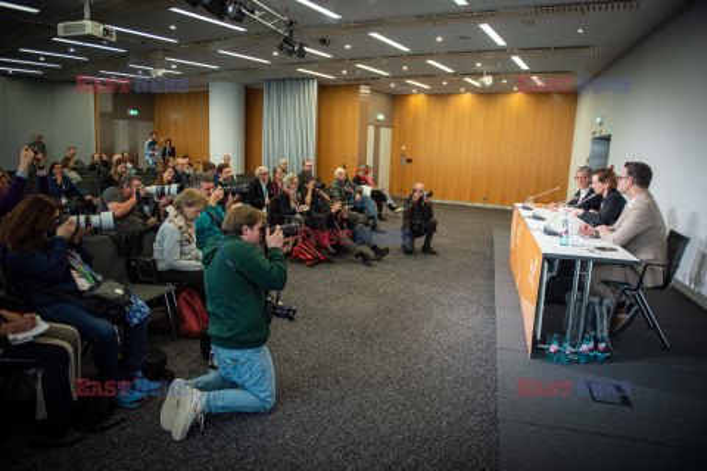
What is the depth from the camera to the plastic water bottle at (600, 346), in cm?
337.3
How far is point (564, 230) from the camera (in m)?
3.814
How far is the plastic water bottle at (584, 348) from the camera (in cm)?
336.7
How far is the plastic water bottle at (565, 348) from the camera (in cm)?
337.5
